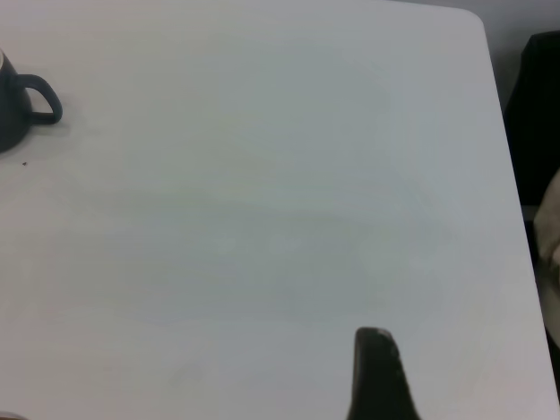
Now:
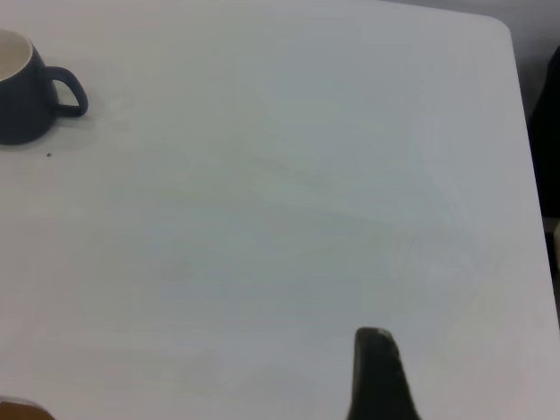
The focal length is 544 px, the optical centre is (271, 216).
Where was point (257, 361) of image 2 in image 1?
[245, 364]
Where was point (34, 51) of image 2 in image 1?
[5, 60]
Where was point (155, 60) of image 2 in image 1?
[130, 64]
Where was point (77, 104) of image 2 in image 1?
[51, 111]
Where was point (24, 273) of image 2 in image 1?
[4, 286]
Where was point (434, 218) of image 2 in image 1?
[415, 213]
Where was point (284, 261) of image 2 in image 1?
[268, 262]
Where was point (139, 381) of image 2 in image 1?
[126, 391]
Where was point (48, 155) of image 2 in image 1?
[24, 164]
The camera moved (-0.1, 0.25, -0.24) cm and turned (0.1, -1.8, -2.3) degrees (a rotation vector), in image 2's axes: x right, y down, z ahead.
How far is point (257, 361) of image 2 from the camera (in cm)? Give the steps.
Same point in image 1: (245, 364)
Lens distortion: small
Corrected for the turn = (245, 364) rotated by (-0.1, 1.8, 2.3) degrees = (256, 364)
Disparity in y = 364 - 361 = 3 px, too small to triangulate
Depth by eye ≈ 46.5 cm
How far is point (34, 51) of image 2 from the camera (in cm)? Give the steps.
Same point in image 1: (5, 60)
Lens distortion: small
Corrected for the turn = (5, 60) rotated by (-0.1, 1.8, 2.3) degrees = (32, 53)
Disparity in x = 32 - 34 = -2 px, too small to triangulate
Depth by eye ≈ 51.1 cm
